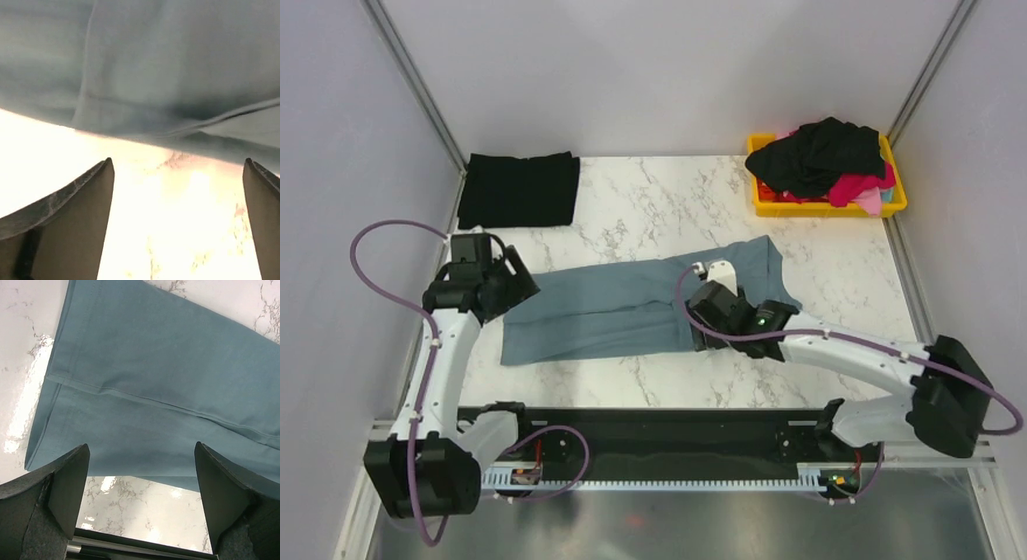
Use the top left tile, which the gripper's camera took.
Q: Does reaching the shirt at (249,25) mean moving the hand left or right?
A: Right.
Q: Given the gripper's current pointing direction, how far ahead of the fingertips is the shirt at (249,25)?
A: Around 9.2 cm to go.
